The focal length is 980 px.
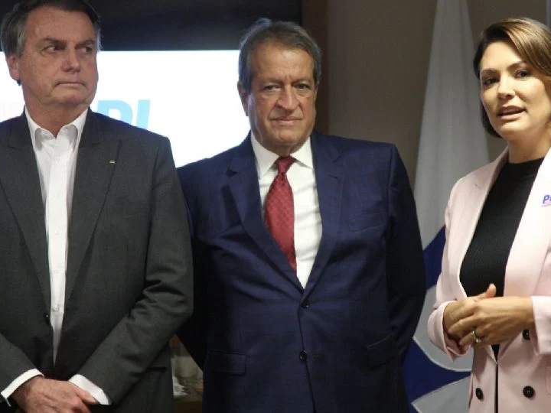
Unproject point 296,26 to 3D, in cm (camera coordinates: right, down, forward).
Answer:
(6, -53, 287)

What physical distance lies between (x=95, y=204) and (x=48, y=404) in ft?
1.72

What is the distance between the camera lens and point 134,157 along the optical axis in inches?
105

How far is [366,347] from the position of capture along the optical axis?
267 cm

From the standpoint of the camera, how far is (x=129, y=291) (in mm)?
2581

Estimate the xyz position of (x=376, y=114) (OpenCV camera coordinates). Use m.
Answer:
(0.47, -0.43, 4.56)

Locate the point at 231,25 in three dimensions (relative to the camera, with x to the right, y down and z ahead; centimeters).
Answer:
(-20, -81, 441)

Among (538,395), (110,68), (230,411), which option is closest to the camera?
(538,395)

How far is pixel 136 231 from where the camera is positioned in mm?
2601

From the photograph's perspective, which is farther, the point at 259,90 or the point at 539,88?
the point at 259,90

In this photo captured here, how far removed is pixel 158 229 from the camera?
103 inches

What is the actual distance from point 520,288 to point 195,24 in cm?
252

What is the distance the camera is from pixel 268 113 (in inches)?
110

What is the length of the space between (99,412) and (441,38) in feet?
8.13

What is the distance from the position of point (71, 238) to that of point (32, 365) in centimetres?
34

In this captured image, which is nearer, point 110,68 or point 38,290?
point 38,290

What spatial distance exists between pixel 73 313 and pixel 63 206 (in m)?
0.29

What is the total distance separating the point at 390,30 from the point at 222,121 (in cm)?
91

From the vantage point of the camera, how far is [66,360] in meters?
2.52

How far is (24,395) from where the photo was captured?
2.43 meters

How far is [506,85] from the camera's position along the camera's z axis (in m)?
2.38

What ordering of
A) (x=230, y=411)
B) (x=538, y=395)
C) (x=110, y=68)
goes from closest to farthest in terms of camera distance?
(x=538, y=395) < (x=230, y=411) < (x=110, y=68)
